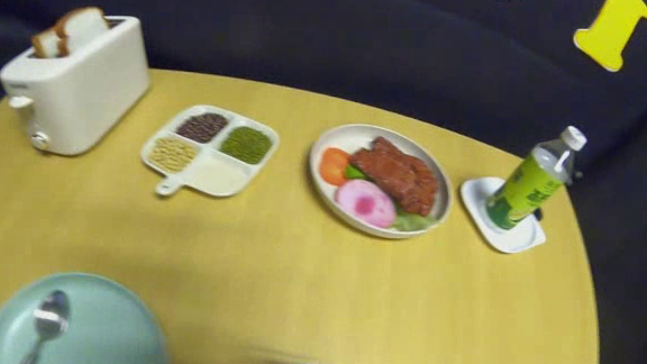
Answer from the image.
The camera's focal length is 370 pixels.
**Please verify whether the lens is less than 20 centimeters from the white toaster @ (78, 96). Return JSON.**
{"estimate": false}

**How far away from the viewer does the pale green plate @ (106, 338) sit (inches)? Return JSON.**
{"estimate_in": 11.0}

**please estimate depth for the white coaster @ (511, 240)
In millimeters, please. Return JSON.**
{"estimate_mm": 477}

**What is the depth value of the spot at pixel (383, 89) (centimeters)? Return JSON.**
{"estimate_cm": 66.5}

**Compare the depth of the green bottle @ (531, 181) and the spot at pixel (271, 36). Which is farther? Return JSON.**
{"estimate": "spot at pixel (271, 36)"}

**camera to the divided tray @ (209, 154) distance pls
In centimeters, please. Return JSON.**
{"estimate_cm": 47.5}

